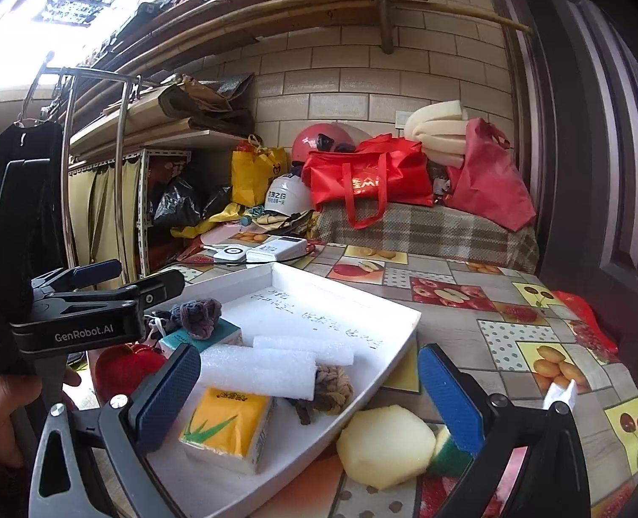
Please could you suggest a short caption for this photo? Gripper above a cluttered, colourful table
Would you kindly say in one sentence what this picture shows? It shows a black gripper with blue pads over a patterned table that holds a white box of assorted items, with bags and helmets piled behind.
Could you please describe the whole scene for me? A hand-held gripper with black arms and blue pads reaches over a table with a colourful patchwork-patterned covering. On the table is a white box holding white foam-like rolls, a yellow and white packet and other small items, with a pale cut piece of what looks like food beside it. Behind are red and yellow bags, helmets, a metal rack and a pale brick-patterned wall.
I need to know if pixel (222, 443) is closer than 8.1 centimeters to the camera. (Y/N) N
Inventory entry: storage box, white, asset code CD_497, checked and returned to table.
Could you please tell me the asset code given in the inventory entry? CD_497
Depth difference? pixel (143, 256) vs. pixel (433, 263). approx. 36 centimeters
From the camera's viewpoint, is the foam rolls at (261, 366) closer in than pixel (305, 255)? (Y/N) Y
